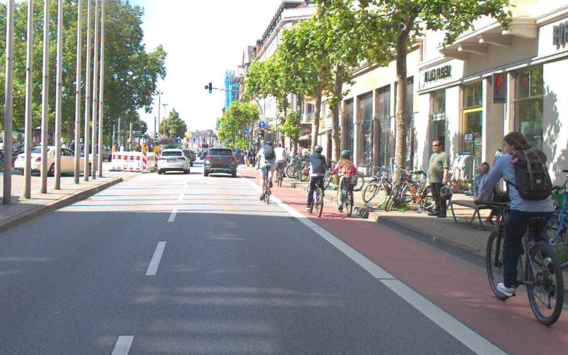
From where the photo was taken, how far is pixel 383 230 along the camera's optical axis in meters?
14.6

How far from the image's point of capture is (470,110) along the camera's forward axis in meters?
26.6

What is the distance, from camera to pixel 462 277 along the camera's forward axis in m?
9.27

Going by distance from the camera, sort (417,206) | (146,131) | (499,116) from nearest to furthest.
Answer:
(417,206), (499,116), (146,131)

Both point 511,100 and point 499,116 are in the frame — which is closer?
point 511,100

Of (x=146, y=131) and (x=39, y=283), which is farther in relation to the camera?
(x=146, y=131)

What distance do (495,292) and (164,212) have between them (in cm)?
996

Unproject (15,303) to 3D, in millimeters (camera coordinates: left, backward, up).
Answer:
(2704, -7176, -1211)

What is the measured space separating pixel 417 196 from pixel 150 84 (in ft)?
196

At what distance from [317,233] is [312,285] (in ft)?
16.8

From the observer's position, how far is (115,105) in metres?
75.4

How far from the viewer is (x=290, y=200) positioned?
22438 millimetres

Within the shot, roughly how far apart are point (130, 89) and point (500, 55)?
5408 cm

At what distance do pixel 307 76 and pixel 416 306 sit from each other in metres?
29.1

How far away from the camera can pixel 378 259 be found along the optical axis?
10.5m

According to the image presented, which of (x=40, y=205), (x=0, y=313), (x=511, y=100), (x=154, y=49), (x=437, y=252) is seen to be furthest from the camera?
(x=154, y=49)

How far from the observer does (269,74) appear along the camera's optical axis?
39.5m

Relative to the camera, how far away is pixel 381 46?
21501 mm

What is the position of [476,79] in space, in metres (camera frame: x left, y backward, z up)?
(-6.73, -25.67, 3.29)

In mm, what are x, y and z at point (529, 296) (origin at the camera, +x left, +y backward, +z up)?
(-2429, -7375, -1119)

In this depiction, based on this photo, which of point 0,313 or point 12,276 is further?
point 12,276

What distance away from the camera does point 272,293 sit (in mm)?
7696

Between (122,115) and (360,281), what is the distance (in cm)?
7189
